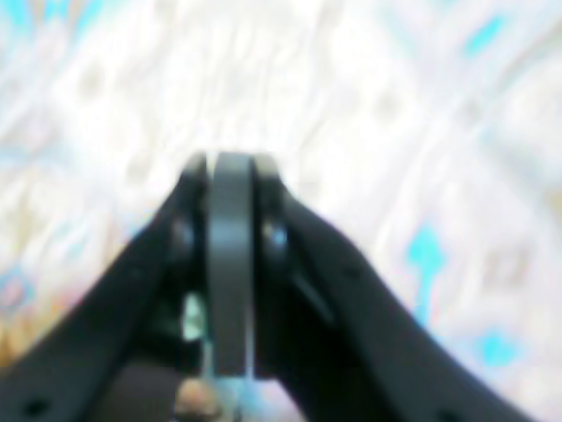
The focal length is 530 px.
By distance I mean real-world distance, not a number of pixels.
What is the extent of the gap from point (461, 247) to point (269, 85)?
73 mm

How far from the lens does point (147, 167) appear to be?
161 millimetres

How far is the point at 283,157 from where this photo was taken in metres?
0.159

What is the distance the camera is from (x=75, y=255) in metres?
0.159

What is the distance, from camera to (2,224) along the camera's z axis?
16.1 centimetres

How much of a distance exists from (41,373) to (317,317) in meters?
0.039

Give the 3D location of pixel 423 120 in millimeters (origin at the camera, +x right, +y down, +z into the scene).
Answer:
(41, -26, 158)

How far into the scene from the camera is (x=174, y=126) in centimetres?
16.2

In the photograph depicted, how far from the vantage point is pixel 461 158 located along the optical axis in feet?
0.514

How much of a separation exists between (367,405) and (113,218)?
115 mm

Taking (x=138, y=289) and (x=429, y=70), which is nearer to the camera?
(x=138, y=289)

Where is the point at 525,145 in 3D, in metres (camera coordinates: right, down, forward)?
(0.069, -0.019, 0.156)

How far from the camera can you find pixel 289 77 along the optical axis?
0.162 meters

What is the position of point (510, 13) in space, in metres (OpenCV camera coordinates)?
(0.066, -0.058, 0.161)

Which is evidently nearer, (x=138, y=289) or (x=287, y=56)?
(x=138, y=289)

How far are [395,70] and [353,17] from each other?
2.1 cm

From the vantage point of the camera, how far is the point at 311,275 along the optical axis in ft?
0.276

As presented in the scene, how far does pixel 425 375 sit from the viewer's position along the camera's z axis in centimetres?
6.5

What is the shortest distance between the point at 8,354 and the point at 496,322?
14.4 cm

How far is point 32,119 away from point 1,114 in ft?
0.037

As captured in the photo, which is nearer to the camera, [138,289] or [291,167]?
[138,289]
